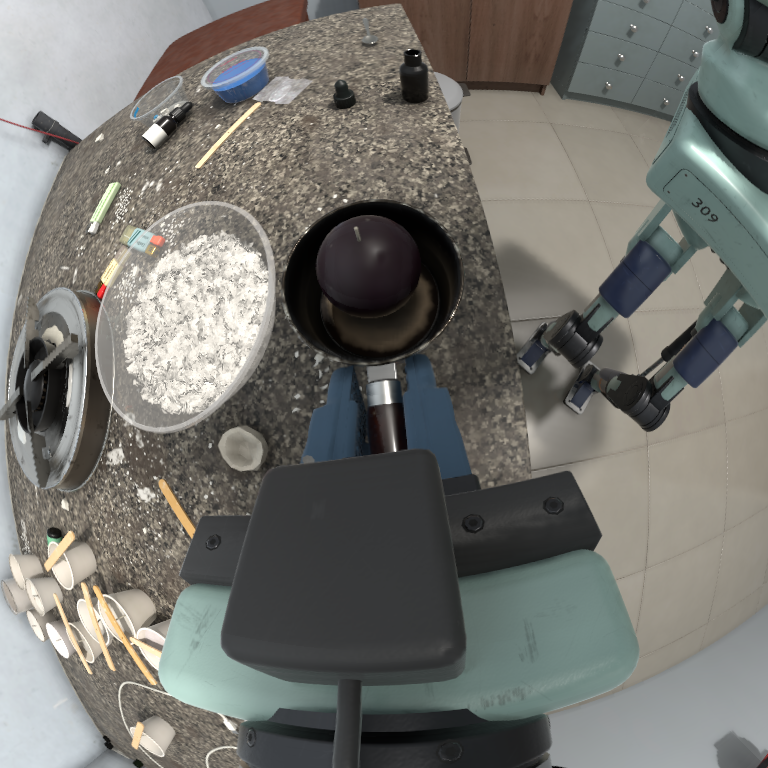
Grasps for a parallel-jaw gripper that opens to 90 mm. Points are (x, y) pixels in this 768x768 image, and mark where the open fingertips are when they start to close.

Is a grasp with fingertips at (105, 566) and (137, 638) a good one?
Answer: Yes

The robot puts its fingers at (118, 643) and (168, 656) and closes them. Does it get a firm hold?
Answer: Yes

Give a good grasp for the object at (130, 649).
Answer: [[109, 569], [133, 637]]

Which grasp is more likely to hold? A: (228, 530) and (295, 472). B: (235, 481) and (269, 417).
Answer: B

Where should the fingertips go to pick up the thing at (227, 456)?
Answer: [[243, 412], [253, 484]]

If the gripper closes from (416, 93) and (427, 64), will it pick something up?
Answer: Yes

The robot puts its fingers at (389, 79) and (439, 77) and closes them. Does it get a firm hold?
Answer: Yes

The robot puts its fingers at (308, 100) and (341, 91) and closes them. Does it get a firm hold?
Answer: No

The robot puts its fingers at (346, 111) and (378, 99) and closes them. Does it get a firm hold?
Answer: No

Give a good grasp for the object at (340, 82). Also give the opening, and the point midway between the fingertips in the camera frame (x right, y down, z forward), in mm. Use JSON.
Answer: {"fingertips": [[328, 104], [362, 95]], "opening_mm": 37, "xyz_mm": [-41, -297, 266]}

